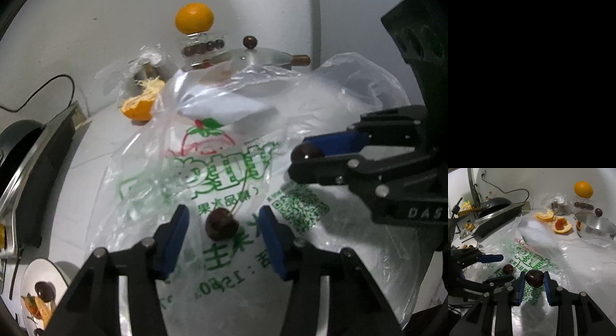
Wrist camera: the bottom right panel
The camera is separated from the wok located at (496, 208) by 0.439 metres.
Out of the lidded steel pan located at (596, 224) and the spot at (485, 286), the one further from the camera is the lidded steel pan located at (596, 224).
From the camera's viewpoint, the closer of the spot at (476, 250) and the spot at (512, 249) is the spot at (476, 250).
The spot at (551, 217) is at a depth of 0.288 metres.
